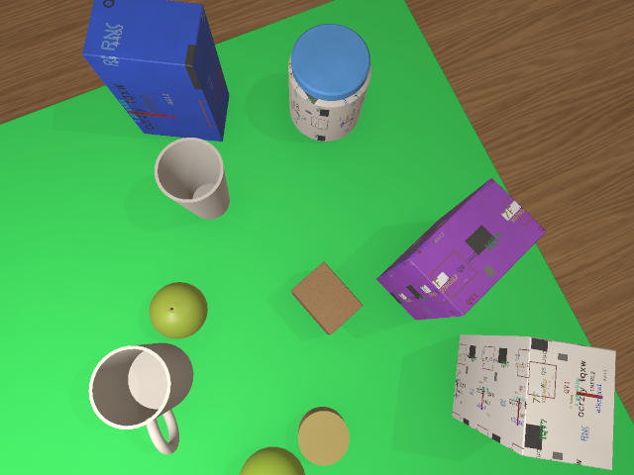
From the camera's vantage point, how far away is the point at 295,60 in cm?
46.4

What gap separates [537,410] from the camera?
0.36m

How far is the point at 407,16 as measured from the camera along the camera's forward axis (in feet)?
2.00

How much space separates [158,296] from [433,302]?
27.4cm

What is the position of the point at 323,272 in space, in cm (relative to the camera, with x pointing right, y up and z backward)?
(0.7, -3.6, -47.8)

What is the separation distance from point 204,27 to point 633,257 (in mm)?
1351

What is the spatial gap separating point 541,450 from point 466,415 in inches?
4.86

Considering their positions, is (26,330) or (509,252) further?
(26,330)

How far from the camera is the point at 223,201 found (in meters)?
0.50

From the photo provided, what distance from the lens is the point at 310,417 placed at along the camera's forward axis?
48.1cm

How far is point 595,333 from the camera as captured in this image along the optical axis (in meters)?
1.27

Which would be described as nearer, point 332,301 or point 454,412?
point 332,301

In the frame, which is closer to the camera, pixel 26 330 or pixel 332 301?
pixel 332 301

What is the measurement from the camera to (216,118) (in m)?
0.52

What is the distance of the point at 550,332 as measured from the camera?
0.54 m

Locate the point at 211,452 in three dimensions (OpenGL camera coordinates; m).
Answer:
(-0.112, -0.229, -0.496)

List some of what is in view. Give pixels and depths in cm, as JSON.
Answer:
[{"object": "cup", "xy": [193, 177], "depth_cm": 52.2}, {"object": "box", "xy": [539, 397], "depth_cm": 36.1}, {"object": "mug", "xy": [142, 389], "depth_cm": 50.2}]

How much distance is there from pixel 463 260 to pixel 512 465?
0.899ft
